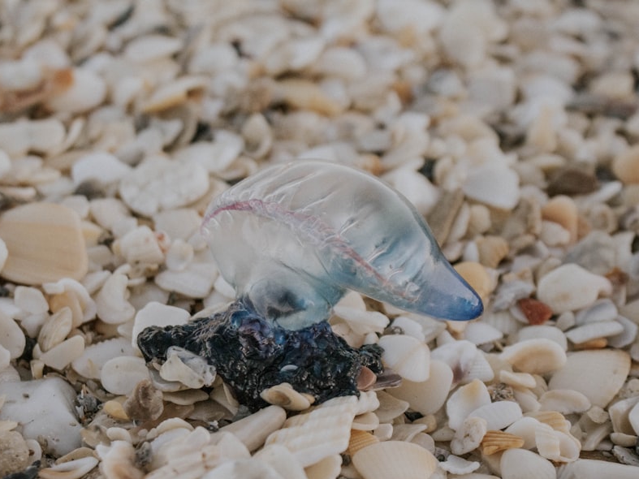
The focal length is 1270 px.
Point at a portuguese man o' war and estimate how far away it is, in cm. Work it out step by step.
Pixel: (308, 277)
Edges: (148, 357), (423, 221)
Size in the image = sqrt((423 - 148)^2 + (357 - 221)^2) = 307 px
Real size: about 7.1 cm
Depth = focal length * real size / size in the image = 1270 * 7.1 / 307 = 29.4 cm
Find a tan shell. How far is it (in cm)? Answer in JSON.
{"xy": [42, 243], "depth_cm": 35.4}
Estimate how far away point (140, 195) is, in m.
0.387
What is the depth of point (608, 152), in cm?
43.7
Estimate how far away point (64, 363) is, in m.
0.325
